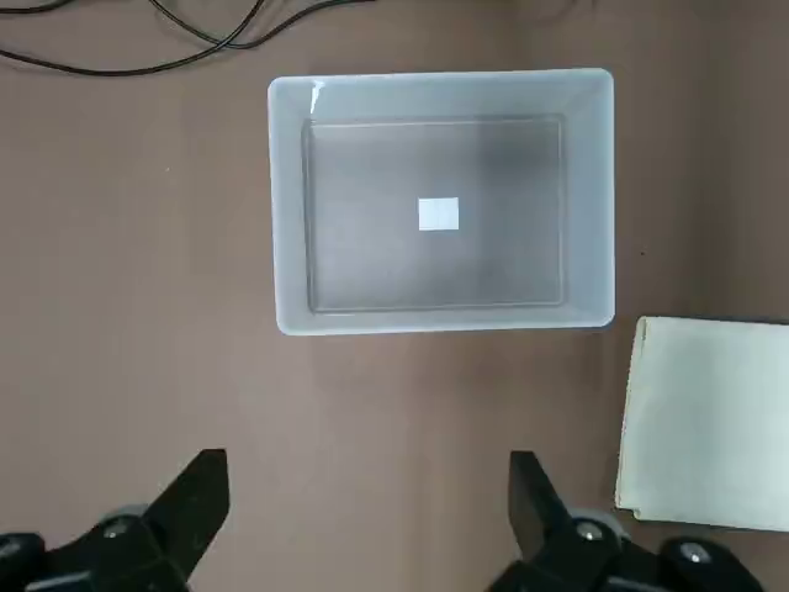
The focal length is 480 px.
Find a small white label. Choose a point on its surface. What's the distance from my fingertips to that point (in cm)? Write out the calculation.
Where the fingertips would meet: pixel (371, 458), depth: about 15.6 cm
Small white label: pixel (439, 215), depth: about 55.1 cm
Forward = object depth - fingertip depth = 55.1 - 15.6 = 39.5 cm
Right of the fingertips: about 5.8 cm
Down from the fingertips: about -15.1 cm
Total distance = sqrt(forward^2 + right^2 + down^2) = sqrt(39.5^2 + 5.8^2 + (-15.1)^2) = 42.7 cm
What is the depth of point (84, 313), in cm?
55.6
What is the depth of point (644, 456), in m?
0.558
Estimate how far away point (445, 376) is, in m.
0.560
